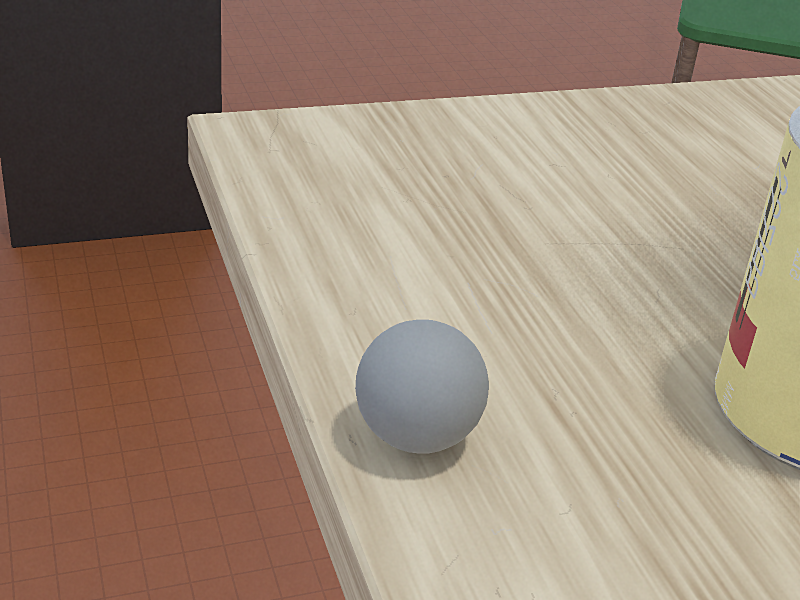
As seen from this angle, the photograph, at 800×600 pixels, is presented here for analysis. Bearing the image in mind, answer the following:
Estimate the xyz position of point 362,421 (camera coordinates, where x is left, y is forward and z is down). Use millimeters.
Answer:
(13, 395, 41)

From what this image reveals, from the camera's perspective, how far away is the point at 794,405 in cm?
37.7

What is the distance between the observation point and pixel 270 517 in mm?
1638

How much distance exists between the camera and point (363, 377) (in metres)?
0.369

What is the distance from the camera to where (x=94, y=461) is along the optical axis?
1704 mm

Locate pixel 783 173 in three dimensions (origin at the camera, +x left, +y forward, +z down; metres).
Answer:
(-0.118, 0.362, -0.039)

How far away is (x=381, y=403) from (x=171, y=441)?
56.70 inches

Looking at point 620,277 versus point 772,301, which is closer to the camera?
point 772,301

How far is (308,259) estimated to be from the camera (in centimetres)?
47.6

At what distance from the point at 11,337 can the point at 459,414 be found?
1.699 metres

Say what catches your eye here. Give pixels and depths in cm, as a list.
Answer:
- ball (422, 386): 35.7 cm

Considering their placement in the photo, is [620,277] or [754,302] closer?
[754,302]

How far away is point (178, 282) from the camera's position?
2100 mm

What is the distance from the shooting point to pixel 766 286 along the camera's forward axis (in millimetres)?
375

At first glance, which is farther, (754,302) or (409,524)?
(754,302)

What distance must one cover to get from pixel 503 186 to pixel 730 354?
0.168m

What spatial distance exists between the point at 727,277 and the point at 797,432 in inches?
4.74

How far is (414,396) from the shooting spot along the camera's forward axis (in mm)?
358
